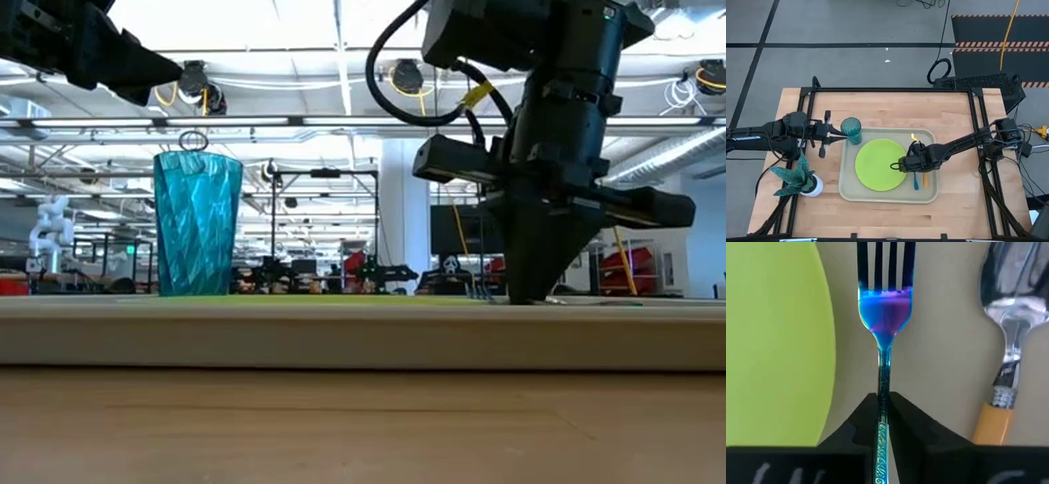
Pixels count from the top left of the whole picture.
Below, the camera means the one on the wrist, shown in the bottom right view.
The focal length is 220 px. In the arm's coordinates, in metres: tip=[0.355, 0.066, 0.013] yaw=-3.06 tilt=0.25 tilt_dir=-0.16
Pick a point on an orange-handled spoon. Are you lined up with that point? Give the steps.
Orange-handled spoon: at (1009, 322)
Spot straight below the gripper: (885, 388)
Error right in the image ≈ 0.057 m
Error up in the image ≈ 0.039 m
Image right, in the arm's axes = (cos(yaw), sin(yaw)) = (cos(-3.06), sin(-3.06)) = (-0.997, -0.082)
Image up, in the arm's axes = (-sin(yaw), cos(yaw)) = (0.082, -0.997)
Move = error right * image right + error up * image up = 0.057 * (-0.997, -0.082) + 0.039 * (0.082, -0.997) = (-0.054, -0.044) m
Target = tip + move = (0.355, 0.066) + (-0.054, -0.044) = (0.301, 0.022) m
Length of the move = sqrt((-0.054)^2 + (-0.044)^2) = 0.070 m
Lined up (within 0.02 m)? 0.070 >= 0.02, so no
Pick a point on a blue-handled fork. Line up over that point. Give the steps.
Blue-handled fork: at (885, 306)
Spot straight below the gripper: (885, 388)
Error right in the image ≈ 0.001 m
Error up in the image ≈ 0.046 m
Image right, in the arm's axes = (cos(yaw), sin(yaw)) = (cos(-3.06), sin(-3.06)) = (-0.997, -0.082)
Image up, in the arm's axes = (-sin(yaw), cos(yaw)) = (0.082, -0.997)
Move = error right * image right + error up * image up = 0.001 * (-0.997, -0.082) + 0.046 * (0.082, -0.997) = (0.003, -0.046) m
Target = tip + move = (0.355, 0.066) + (0.003, -0.046) = (0.358, 0.020) m
Length of the move = sqrt(0.003^2 + (-0.046)^2) = 0.046 m
Lined up to begin with (within 0.02 m)? 0.046 >= 0.02, so no
